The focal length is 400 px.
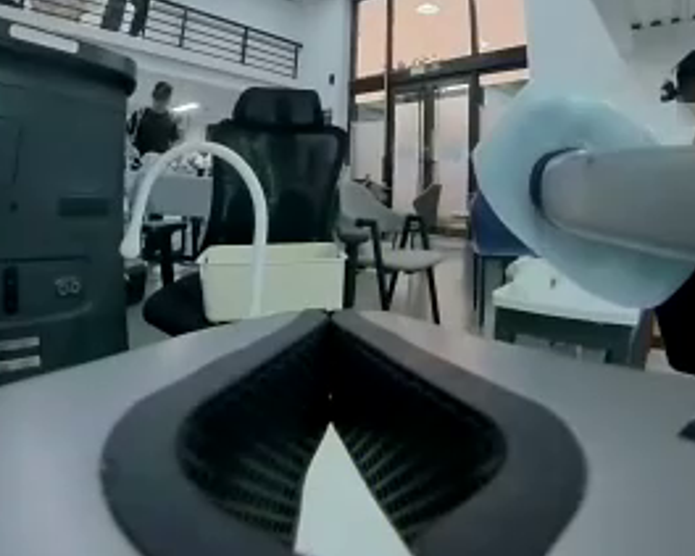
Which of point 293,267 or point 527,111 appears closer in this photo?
point 527,111

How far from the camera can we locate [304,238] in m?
1.358

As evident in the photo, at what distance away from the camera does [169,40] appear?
4.865 meters

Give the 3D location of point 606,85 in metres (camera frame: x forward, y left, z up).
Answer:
(3.595, -2.920, 1.861)

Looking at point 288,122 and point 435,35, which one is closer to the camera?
point 288,122

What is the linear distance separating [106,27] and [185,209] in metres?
3.778

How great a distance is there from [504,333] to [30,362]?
3.793 ft

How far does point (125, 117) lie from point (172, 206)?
2298 millimetres

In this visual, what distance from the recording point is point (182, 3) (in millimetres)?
4765

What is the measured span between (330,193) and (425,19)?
5.266m

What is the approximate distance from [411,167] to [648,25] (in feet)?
11.880

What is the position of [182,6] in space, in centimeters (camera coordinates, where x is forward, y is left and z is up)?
(472.1, 257.0, 395.3)

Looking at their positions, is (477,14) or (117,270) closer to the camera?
(117,270)

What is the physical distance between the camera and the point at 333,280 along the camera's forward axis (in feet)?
3.130

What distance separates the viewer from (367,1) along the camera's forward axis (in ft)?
18.317

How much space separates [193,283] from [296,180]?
49.7cm

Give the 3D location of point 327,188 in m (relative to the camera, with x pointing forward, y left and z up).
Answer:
(1.362, 0.068, 0.305)

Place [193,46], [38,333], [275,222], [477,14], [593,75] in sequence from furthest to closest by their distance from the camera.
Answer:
[193,46] → [477,14] → [593,75] → [275,222] → [38,333]

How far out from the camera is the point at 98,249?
74.8cm

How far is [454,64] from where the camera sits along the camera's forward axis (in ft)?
16.173

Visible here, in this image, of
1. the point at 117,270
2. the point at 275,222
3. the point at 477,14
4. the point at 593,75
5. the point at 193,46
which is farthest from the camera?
the point at 193,46

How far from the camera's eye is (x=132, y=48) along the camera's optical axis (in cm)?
450.6

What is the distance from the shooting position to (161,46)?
4.749 metres
